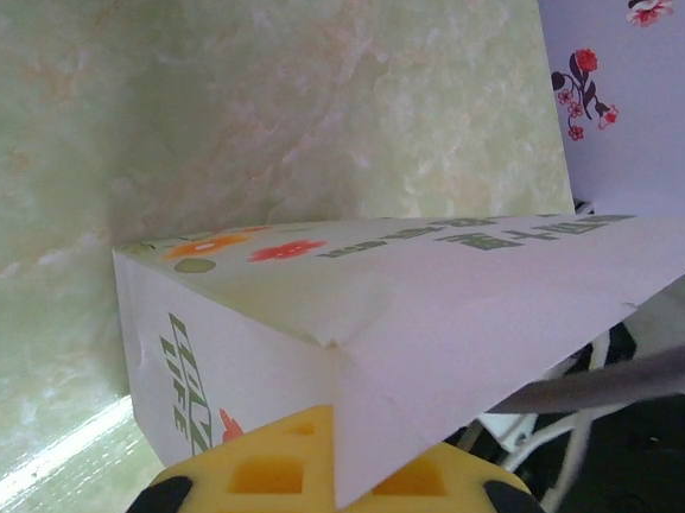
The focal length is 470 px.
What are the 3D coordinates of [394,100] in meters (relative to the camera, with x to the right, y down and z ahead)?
(0.047, -0.142, 0.424)

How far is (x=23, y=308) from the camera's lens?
0.262 m

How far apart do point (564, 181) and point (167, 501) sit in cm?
66.0

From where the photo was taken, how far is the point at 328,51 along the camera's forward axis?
1.228ft

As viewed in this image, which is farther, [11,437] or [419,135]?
[419,135]

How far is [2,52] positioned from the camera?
24.5 centimetres

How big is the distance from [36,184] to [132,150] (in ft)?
0.191

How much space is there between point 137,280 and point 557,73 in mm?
601

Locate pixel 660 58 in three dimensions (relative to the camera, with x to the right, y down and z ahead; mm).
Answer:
(360, -224, 532)

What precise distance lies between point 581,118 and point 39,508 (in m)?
0.700

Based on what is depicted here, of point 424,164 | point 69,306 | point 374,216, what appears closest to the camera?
point 69,306

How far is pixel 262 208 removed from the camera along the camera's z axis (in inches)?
13.87

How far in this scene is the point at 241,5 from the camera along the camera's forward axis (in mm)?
326

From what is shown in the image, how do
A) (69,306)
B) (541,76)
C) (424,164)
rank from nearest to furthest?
(69,306) → (424,164) → (541,76)

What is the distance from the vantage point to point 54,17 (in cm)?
25.8

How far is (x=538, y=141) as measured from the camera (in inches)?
22.60

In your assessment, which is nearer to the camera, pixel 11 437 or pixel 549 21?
pixel 11 437

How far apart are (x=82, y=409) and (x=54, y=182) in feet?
0.463

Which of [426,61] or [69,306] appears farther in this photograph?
[426,61]

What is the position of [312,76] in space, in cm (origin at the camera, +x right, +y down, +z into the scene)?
(-2.4, -14.3, 36.8)

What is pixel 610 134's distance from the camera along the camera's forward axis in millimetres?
611

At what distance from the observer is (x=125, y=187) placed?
0.953 ft

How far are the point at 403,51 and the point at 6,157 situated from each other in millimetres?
325
